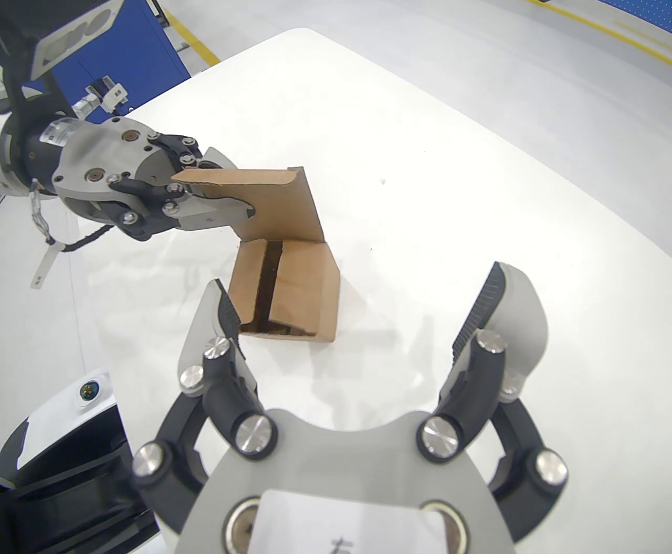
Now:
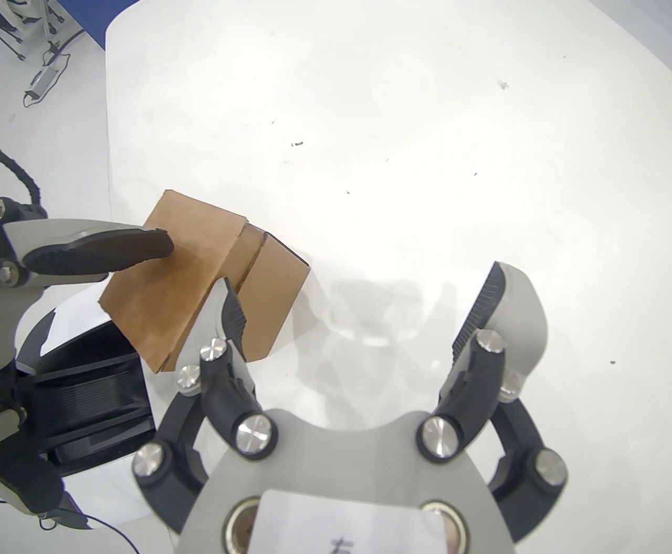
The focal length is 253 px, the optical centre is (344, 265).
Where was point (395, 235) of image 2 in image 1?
hidden
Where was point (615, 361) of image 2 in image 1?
hidden
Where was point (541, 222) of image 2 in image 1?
[420, 278]
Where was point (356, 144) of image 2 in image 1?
hidden
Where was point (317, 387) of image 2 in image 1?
hidden
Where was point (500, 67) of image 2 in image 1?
[379, 170]
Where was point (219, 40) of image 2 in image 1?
hidden
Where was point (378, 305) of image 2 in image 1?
[315, 361]
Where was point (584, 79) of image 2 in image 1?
[437, 168]
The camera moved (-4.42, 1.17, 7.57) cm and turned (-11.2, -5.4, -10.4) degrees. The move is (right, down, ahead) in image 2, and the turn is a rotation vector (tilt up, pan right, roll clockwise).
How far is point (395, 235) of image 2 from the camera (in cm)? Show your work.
Same point in image 1: hidden, so can't triangulate
Depth by eye ≈ 21.1 cm
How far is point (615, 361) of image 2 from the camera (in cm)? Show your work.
Same point in image 1: hidden, so can't triangulate
Depth by eye ≈ 16.6 cm
